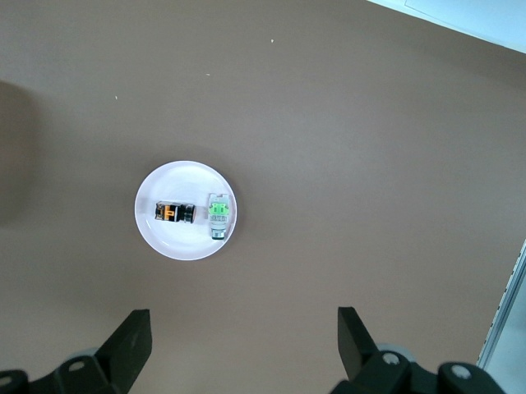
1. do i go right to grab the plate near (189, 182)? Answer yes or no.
no
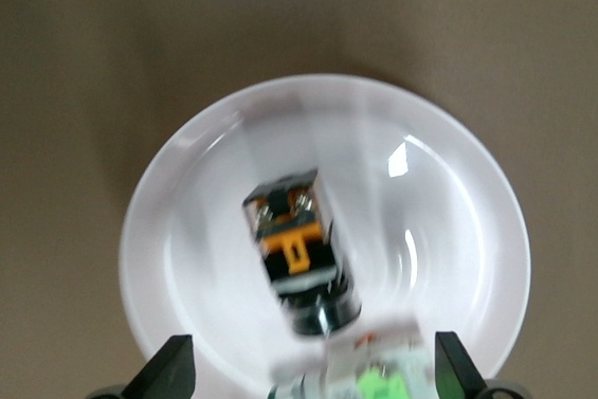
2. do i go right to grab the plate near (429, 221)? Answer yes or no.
yes
